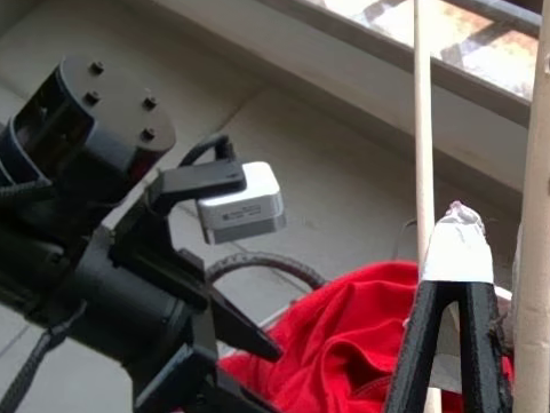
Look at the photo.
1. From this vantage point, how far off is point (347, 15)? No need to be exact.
Approximately 0.85 meters
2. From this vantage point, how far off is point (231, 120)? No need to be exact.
Approximately 1.22 meters
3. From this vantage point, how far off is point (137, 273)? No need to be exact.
Approximately 0.36 meters
